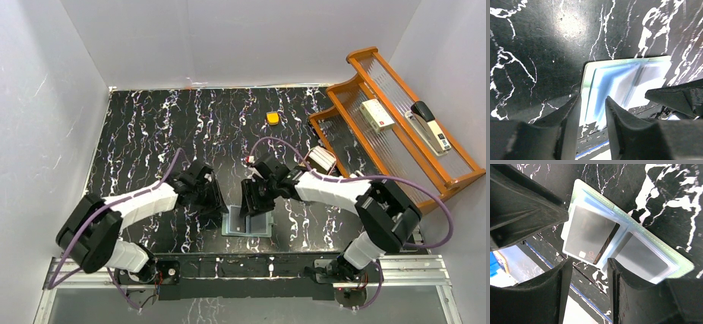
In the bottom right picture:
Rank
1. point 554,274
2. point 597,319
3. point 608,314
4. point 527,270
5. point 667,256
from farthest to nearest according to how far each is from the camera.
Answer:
point 527,270 → point 597,319 → point 608,314 → point 667,256 → point 554,274

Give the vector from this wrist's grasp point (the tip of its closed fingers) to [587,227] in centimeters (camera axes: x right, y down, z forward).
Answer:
(-0.4, -4.0, 1.7)

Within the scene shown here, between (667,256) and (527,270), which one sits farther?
(527,270)

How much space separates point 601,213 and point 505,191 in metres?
0.091

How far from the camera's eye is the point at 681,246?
12.6 centimetres

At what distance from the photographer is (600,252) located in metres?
0.180

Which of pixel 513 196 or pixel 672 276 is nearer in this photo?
pixel 513 196

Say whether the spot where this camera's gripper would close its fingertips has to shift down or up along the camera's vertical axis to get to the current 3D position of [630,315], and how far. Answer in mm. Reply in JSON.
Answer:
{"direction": "down", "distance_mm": 21}

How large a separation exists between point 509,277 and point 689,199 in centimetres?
89.2

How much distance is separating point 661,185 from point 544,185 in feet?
0.541

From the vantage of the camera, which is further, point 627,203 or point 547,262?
point 547,262

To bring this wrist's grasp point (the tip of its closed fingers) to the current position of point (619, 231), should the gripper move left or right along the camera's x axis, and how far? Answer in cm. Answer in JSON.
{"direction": "right", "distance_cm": 3.4}

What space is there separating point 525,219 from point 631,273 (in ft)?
0.365

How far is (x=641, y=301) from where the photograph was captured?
52 mm

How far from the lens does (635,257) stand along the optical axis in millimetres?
149

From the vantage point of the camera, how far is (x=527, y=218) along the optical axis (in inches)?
5.10

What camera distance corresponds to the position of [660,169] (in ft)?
0.351

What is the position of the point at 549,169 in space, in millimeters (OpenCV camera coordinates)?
(-64, -102, 176)

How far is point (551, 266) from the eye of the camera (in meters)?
0.322

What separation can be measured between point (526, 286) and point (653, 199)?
122 mm

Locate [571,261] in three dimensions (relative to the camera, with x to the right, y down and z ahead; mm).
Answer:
(-28, 18, 143)

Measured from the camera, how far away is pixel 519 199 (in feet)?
0.375

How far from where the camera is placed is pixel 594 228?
6.39 inches

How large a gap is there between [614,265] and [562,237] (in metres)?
0.145

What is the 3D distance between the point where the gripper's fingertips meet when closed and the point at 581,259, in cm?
5.4

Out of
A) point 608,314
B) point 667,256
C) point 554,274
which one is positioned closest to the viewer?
point 554,274

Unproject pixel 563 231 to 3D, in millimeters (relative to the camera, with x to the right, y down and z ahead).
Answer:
(-56, -24, 220)
